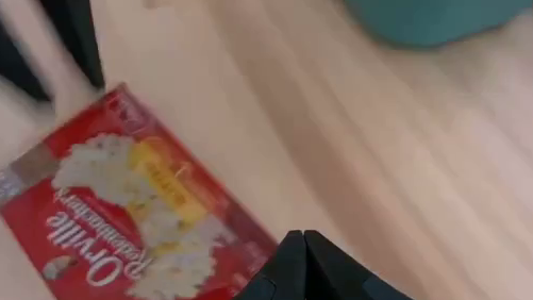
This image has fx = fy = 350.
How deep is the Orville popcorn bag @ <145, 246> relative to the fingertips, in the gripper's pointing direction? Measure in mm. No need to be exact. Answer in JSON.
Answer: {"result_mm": 77}
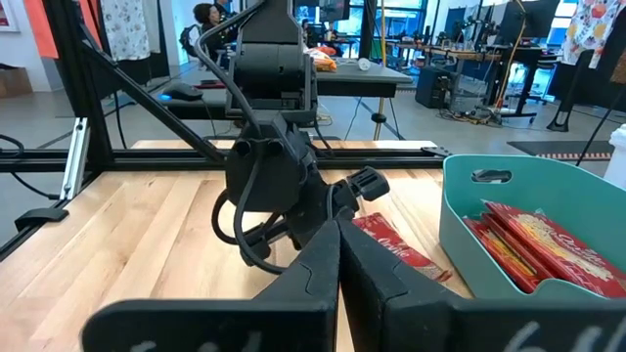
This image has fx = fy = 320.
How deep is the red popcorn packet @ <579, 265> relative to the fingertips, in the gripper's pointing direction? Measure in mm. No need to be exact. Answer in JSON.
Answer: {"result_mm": 176}
